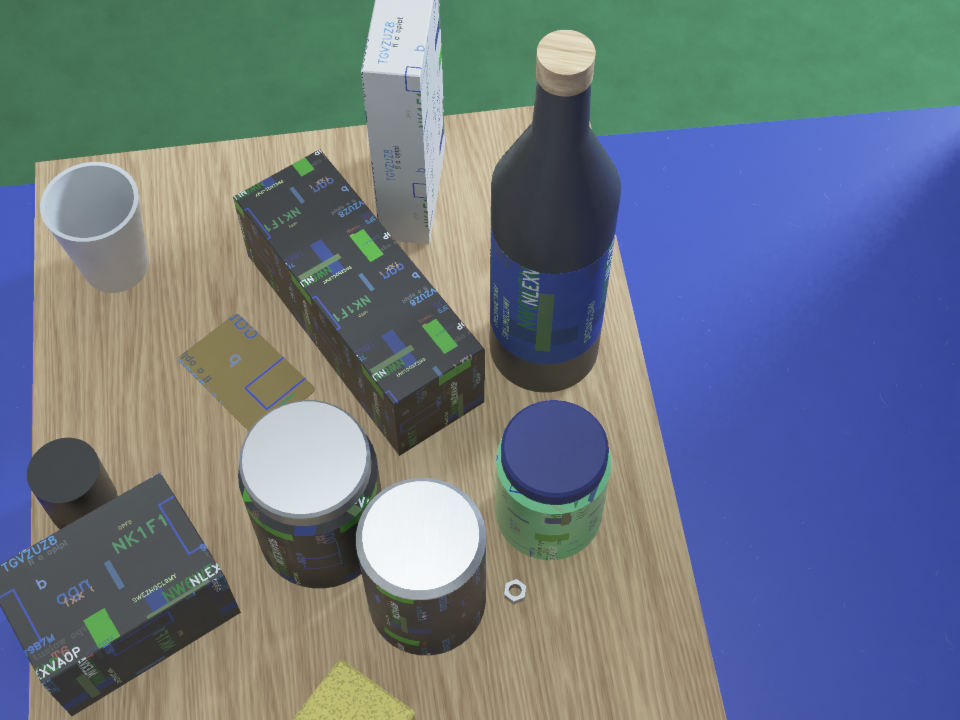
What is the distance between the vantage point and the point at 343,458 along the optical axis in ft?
2.70

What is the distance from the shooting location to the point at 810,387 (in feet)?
3.20

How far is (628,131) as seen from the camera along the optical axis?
186.8cm

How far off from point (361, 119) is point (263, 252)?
3.078 feet

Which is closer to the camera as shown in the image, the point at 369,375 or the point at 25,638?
the point at 25,638

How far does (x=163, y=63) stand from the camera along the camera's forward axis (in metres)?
1.93

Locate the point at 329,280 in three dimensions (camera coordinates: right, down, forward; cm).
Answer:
(-9.8, -5.2, 92.8)

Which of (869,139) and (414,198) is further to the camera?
(869,139)

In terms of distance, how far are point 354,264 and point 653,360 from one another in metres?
0.22

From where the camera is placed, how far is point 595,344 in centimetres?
95.2

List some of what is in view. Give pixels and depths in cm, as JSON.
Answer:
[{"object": "box", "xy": [362, 301], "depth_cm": 92.1}, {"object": "nut", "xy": [515, 585], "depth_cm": 90.0}]

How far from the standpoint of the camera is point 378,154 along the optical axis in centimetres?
94.3

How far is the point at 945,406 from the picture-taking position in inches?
38.06

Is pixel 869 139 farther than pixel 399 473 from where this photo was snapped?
Yes

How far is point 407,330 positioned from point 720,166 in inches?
11.92

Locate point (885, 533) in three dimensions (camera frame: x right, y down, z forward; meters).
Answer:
(0.263, 0.113, 0.922)

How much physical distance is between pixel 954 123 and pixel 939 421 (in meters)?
0.26

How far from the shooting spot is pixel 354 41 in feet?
6.38
